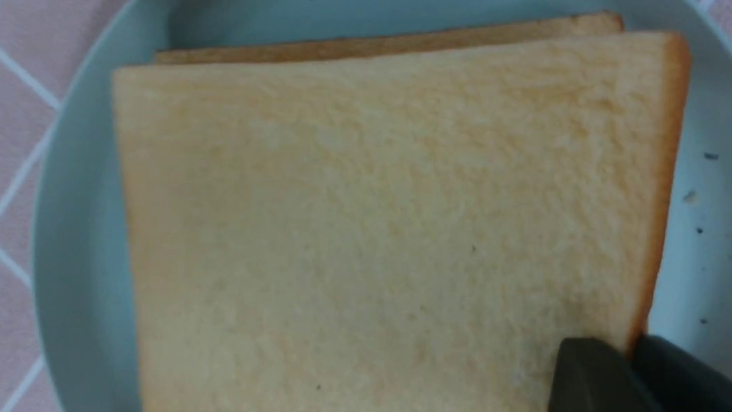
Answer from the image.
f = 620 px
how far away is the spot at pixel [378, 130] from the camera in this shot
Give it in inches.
4.9 in
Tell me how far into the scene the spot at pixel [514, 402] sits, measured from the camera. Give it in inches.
4.7 in
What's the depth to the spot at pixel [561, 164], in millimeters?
117 mm
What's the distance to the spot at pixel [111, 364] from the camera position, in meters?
0.186 m
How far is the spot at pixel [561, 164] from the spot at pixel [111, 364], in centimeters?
14.3 cm
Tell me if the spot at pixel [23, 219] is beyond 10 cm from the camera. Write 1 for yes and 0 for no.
1
